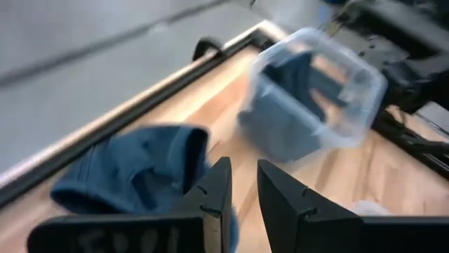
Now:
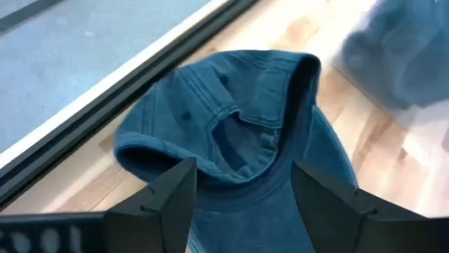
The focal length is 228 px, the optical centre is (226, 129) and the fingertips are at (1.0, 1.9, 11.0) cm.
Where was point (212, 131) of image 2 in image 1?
[132, 180]
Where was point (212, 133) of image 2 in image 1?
[132, 182]
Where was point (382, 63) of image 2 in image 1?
[261, 131]
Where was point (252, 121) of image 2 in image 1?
[165, 174]
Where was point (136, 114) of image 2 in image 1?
[75, 169]
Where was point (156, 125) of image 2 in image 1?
[90, 176]
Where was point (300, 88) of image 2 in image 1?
[196, 150]
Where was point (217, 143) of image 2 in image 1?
[136, 189]
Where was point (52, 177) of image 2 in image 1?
out of view
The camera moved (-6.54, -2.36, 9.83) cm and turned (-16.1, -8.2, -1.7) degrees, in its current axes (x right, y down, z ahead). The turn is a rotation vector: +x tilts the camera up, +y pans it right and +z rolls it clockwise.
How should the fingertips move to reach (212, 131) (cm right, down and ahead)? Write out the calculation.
Match in image 1: (132, 180)
Lens distortion: small
Without the rotation = (132, 180) rotated by (16.1, 8.2, 1.7) degrees = (169, 112)
Shift in x = 169 − 212 = -43 px
Pixels from centre = 169 − 226 = -57 px
Depth = (focal length × move right − pixels from centre × move ahead) / shift = (228 × (-6.54) − (-57) × 9.83) / (-43) = (-1491.12 − (-560.31)) / (-43) = -930.81 / (-43) = 21.6 cm
Right of the camera = (x − centre x) × depth / focal length = (212 − 226) × 21.6 / 228 = -1.3 cm
Down from the camera = (y − centre y) × depth / focal length = (131 − 129) × 21.6 / 228 = 0.2 cm
Offset = (right, down, depth) − fingertips = (-1.3, 0.2, 21.6) − (1.0, 1.9, 11.0) = (-2.3, -1.7, 10.6) cm
Would the fingertips close on that exact spot? no
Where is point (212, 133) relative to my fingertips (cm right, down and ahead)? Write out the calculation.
Match in image 1: (132, 182)
Lens distortion: small
Without the rotation = (132, 182) rotated by (16.1, 8.2, 1.7) degrees = (170, 114)
Shift in x = 170 − 212 = -42 px
Pixels from centre = 170 − 226 = -56 px
Depth = (focal length × move right − pixels from centre × move ahead) / shift = (228 × (-6.54) − (-56) × 9.83) / (-42) = (-1491.12 − (-550.48)) / (-42) = -940.64 / (-42) = 22.4 cm
Right of the camera = (x − centre x) × depth / focal length = (212 − 226) × 22.4 / 228 = -1.4 cm
Down from the camera = (y − centre y) × depth / focal length = (133 − 129) × 22.4 / 228 = 0.4 cm
Offset = (right, down, depth) − fingertips = (-1.4, 0.4, 22.4) − (1.0, 1.9, 11.0) = (-2.4, -1.5, 11.4) cm
Would the fingertips close on that exact spot? no
